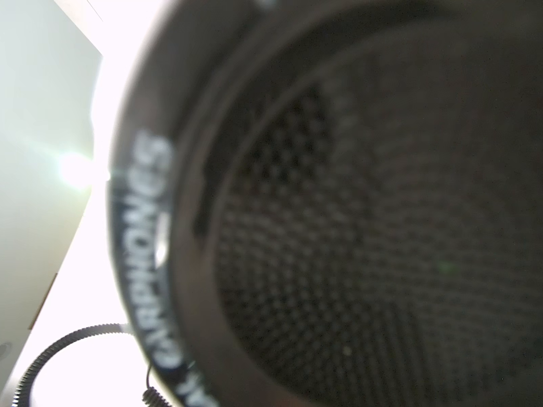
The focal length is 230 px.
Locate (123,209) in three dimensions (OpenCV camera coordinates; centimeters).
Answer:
(-4.0, 0.2, 6.1)

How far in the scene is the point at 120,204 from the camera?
0.201 feet

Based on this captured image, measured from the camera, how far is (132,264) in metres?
0.056

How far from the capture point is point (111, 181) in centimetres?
6.4

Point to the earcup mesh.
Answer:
[391, 229]

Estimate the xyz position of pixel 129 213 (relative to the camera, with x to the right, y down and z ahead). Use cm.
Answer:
(-3.8, 0.3, 6.0)

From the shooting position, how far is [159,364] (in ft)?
0.188

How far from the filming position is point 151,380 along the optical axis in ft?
0.204

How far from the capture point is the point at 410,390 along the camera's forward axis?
6.4 cm

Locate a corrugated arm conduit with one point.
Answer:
(56, 343)

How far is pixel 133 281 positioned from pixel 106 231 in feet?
0.056

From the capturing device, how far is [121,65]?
140 mm

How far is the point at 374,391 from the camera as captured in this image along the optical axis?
0.219ft

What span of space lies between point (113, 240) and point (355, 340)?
0.077 m
